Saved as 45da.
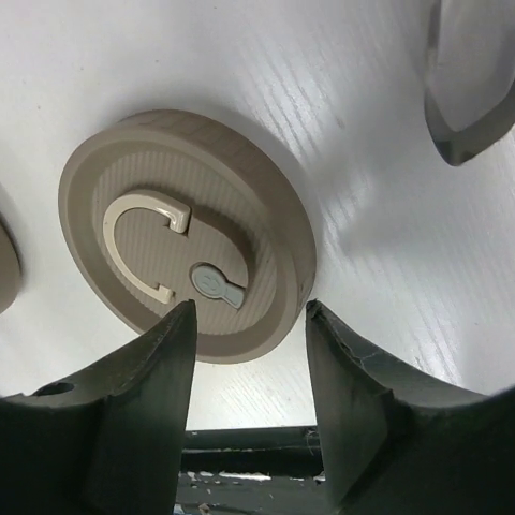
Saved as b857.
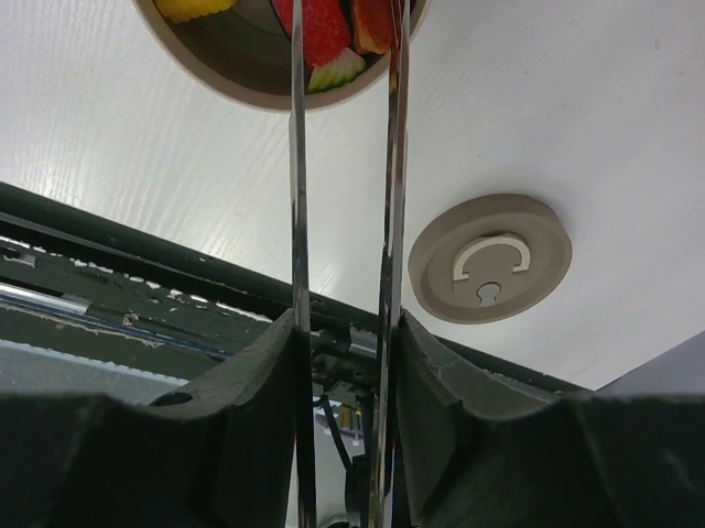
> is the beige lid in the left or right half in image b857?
Right.
